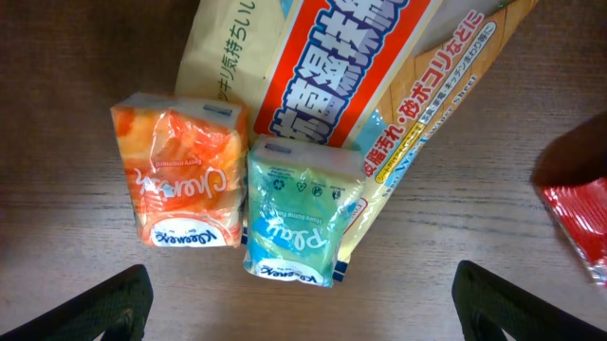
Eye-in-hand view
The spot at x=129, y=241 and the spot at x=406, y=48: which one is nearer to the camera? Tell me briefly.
the spot at x=406, y=48
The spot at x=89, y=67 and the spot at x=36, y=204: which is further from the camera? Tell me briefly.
That would be the spot at x=36, y=204.
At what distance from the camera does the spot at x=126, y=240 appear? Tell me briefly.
Roughly 0.221 m from the viewpoint.
